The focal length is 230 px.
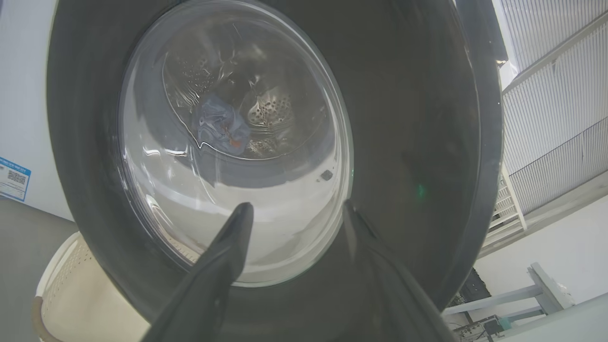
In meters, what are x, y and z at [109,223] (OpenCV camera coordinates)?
(-0.205, 0.041, 0.236)

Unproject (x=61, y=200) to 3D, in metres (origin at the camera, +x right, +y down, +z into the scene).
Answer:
(-0.435, 0.030, 0.392)

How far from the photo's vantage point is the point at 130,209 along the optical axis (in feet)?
0.820

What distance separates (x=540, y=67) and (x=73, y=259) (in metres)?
0.988

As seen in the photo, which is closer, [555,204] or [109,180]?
[109,180]

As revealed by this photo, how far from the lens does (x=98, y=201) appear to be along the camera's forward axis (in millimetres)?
233

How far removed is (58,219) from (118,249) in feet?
1.105

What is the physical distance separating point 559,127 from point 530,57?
0.217 m

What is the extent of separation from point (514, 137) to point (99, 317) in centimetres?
100.6

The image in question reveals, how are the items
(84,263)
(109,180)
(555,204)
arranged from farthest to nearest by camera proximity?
(555,204) > (84,263) > (109,180)

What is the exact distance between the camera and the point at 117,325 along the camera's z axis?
0.453 meters

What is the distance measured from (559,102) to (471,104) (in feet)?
2.008

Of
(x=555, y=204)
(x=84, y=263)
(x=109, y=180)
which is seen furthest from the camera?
(x=555, y=204)

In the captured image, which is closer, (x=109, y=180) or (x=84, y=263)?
(x=109, y=180)

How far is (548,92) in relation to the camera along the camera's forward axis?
47.7 cm

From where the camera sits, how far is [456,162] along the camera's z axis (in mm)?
142

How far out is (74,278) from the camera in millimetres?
439

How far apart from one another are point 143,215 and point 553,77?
2.548 ft

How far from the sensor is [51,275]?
33.9 cm

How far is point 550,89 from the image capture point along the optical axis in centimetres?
47.3

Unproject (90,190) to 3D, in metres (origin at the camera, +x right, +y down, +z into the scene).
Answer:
(-0.221, 0.007, 0.229)

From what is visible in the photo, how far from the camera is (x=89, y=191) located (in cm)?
22.9
